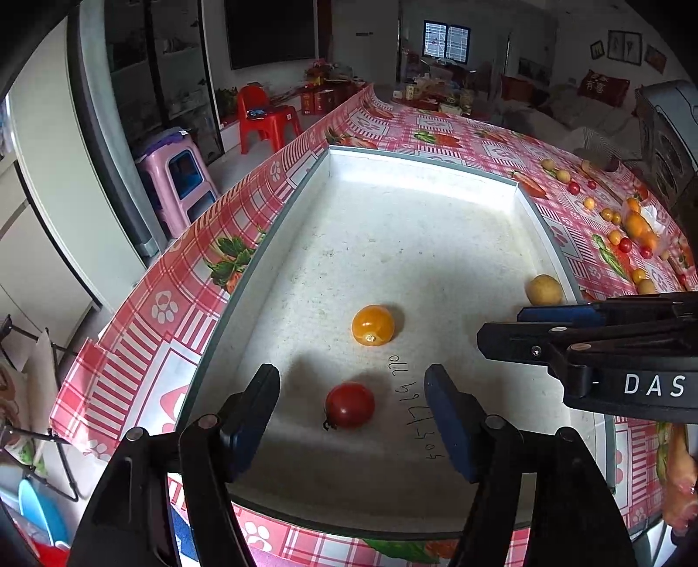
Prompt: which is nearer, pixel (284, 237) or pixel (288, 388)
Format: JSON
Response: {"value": "pixel (288, 388)"}

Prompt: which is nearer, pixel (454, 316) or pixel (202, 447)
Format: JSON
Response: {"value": "pixel (202, 447)"}

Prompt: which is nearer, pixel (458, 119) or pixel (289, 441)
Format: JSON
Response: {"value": "pixel (289, 441)"}

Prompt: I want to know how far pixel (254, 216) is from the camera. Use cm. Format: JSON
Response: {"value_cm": 19.2}

